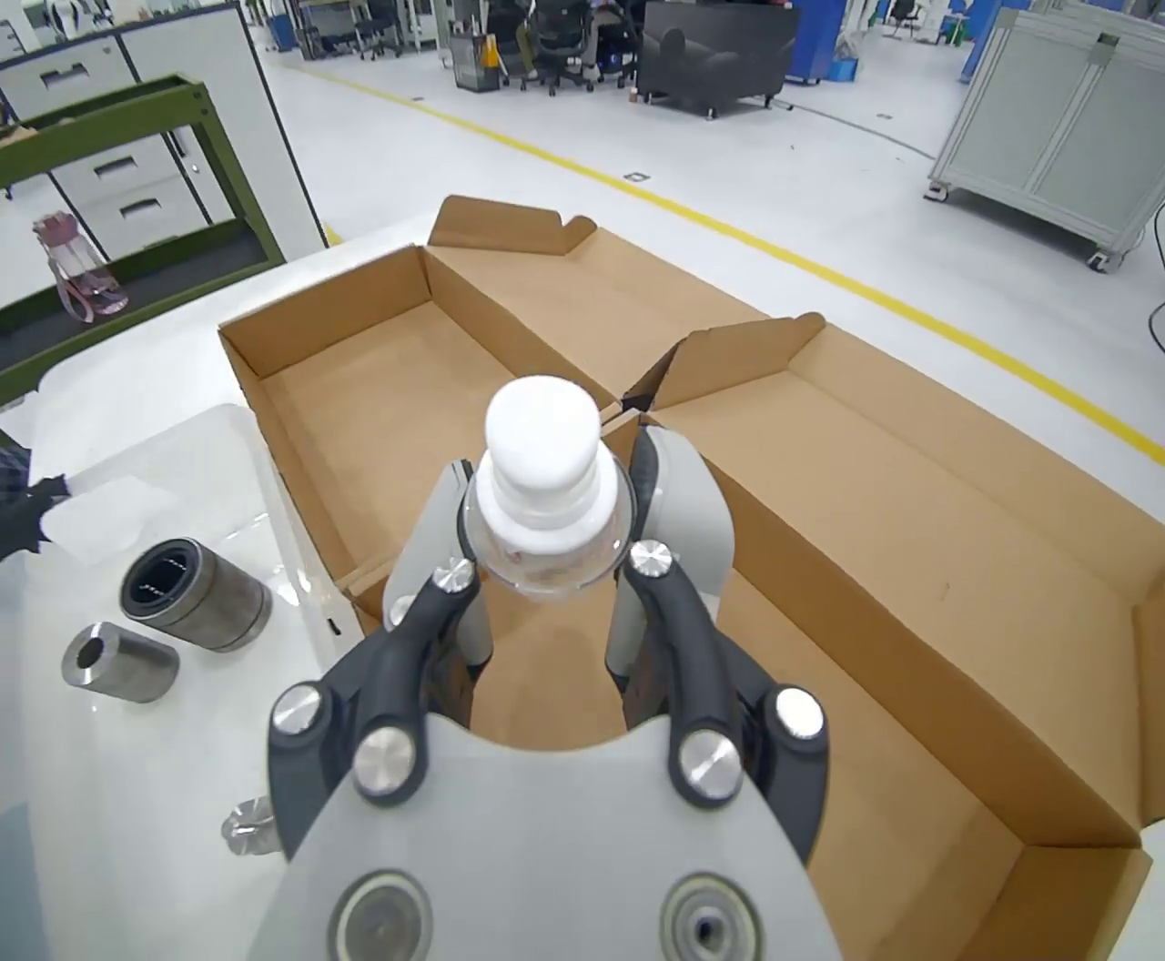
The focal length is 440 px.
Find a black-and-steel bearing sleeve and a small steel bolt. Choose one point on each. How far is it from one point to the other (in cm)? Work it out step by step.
Black-and-steel bearing sleeve: at (197, 591), depth ~ 24.0 cm
Small steel bolt: at (245, 827), depth ~ 19.3 cm
Difference in the image plane ~ 11.6 cm
Depth difference = 24.0 - 19.3 = 4.7 cm
Straight-line distance = sqrt(difference in the image plane**2 + depth difference**2) = sqrt(11.6**2 + 4.7**2) = 12.5 cm
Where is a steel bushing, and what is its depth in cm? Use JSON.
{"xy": [117, 662], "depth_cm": 23.7}
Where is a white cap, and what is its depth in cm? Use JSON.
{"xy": [541, 475], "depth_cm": 7.3}
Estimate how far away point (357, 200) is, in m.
2.19
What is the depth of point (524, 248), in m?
0.54
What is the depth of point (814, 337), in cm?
41.6
